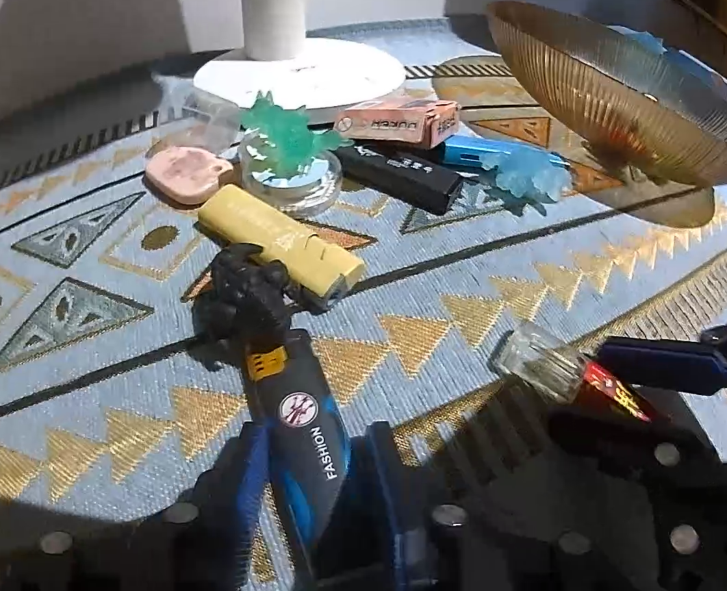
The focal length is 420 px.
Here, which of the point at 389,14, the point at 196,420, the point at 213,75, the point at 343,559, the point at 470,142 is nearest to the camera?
the point at 343,559

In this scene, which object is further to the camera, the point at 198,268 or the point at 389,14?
the point at 389,14

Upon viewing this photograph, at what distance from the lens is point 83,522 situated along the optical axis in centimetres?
9.7

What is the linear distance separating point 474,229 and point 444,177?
2.9cm

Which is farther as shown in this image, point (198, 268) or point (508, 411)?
point (198, 268)

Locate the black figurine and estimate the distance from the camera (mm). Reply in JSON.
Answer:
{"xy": [245, 294], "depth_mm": 133}

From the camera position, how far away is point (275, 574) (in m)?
0.098

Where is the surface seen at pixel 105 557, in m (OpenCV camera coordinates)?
(-0.049, 0.051, 0.058)

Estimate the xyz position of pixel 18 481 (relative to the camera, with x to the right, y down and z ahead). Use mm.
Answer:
(-121, 65, 100)

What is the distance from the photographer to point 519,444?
5.11 inches

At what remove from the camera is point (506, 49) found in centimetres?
25.2

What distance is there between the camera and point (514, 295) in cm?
17.2

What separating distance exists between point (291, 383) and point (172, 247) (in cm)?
9.6

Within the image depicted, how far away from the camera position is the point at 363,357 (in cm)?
14.7

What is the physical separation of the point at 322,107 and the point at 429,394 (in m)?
0.181

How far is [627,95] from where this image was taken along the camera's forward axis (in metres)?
0.186

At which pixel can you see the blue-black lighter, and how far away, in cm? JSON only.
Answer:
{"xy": [303, 452], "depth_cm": 10.9}

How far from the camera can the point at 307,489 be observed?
0.103 metres

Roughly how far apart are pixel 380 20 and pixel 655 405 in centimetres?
41.0
